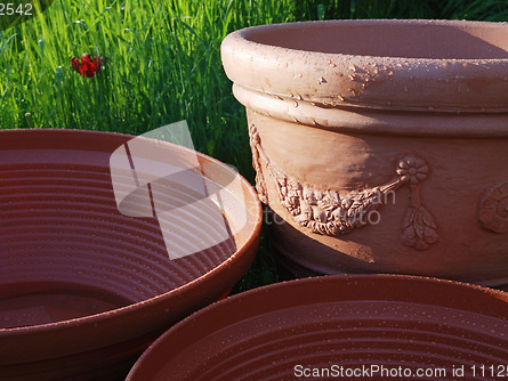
<question>How far apart are the decorative floral relief at <349, 202> and the rosette ornament at <417, 209> in real space, point to point in m? A rough figure will do. Answer in JSON.</question>
<answer>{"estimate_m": 0.1}</answer>
<question>What's the depth of the decorative floral relief at <349, 202> in this frame in m? A rough figure will do. Answer in JSON.</question>
<answer>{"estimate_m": 1.3}</answer>
<question>Could you estimate how far the rosette ornament at <417, 209> is from the camera in m? A rough figure will do. Answer in JSON.</question>
<answer>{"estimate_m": 1.3}</answer>
